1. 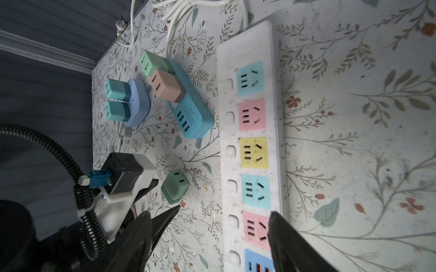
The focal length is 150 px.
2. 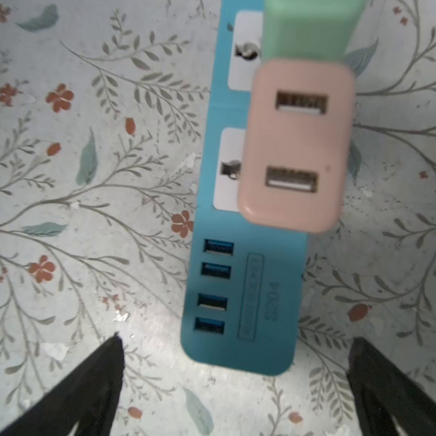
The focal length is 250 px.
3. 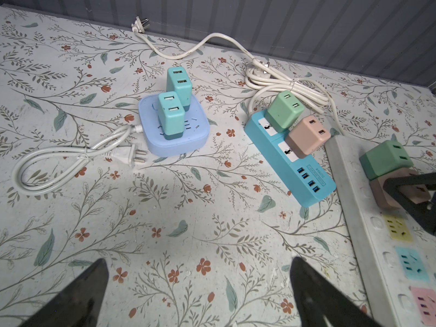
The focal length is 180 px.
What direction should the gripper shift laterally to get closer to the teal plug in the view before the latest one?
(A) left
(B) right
B
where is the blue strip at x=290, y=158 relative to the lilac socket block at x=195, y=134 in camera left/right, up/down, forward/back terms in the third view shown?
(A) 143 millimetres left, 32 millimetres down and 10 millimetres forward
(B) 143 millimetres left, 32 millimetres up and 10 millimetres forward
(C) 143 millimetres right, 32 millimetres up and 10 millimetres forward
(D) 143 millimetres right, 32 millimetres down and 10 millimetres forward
D
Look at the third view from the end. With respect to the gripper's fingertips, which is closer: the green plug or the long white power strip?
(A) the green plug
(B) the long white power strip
B
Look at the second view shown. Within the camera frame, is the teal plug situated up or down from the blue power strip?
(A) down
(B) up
B
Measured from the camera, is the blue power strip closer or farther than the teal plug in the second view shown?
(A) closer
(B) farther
B
